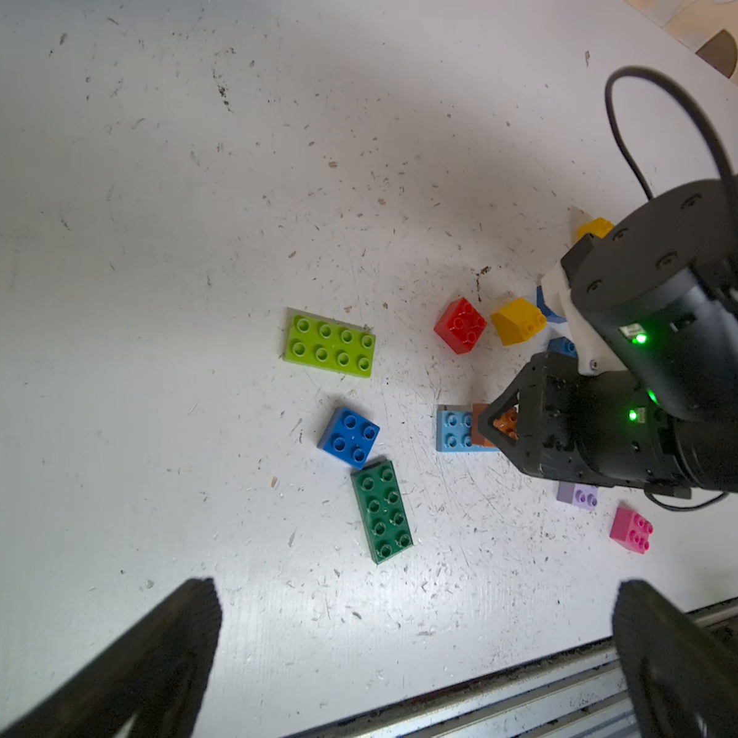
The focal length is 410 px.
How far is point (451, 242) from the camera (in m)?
0.366
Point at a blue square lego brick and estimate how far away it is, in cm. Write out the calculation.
Location: (351, 434)
Edge pixels: (328, 425), (371, 449)
Size in pixels = sqrt((371 - 328)^2 + (449 - 425)^2) = 49 px
Actual size: about 3.5 cm
Depth = focal length * actual size / size in pixels = 410 * 3.5 / 49 = 29.3 cm
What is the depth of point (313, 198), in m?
0.311
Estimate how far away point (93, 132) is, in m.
0.250
